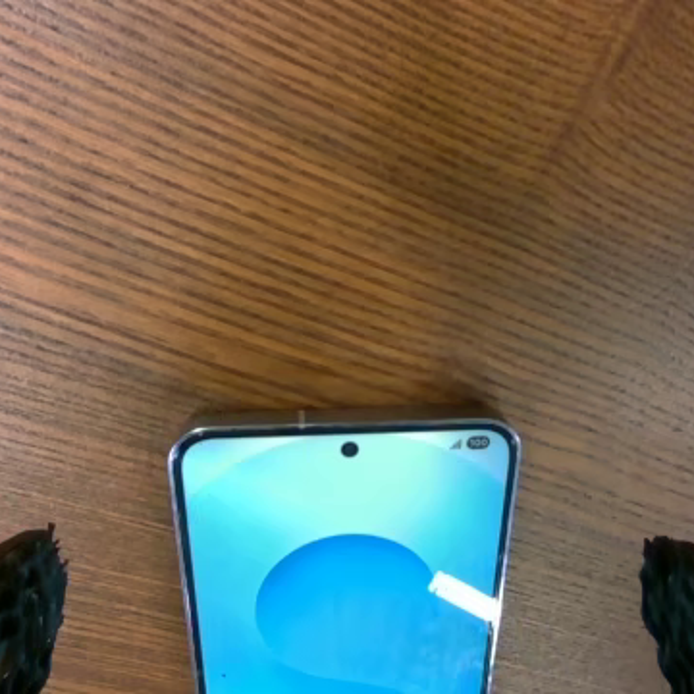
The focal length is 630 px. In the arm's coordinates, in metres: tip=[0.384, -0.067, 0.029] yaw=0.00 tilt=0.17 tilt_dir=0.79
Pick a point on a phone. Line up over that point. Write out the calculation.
Phone: pixel (340, 507)
Where the gripper would land: (341, 468)
Error right in the picture: about 0.000 m
Error up in the picture: about -0.009 m
Picture right, in the arm's axes = (cos(yaw), sin(yaw)) = (cos(0.00), sin(0.00)) = (1.000, 0.000)
Picture up, in the arm's axes = (-sin(yaw), cos(yaw)) = (0.000, 1.000)
Move = error right * picture right + error up * picture up = 0.000 * (1.000, 0.000) + (-0.009) * (0.000, 1.000) = (0.000, -0.009) m
Target = tip + move = (0.384, -0.067) + (0.000, -0.009) = (0.384, -0.076) m
Distance to move = sqrt(0.000^2 + (-0.009)^2) = 0.009 m
Lined up to begin with (within 0.02 m)? 0.009 < 0.02, so yes
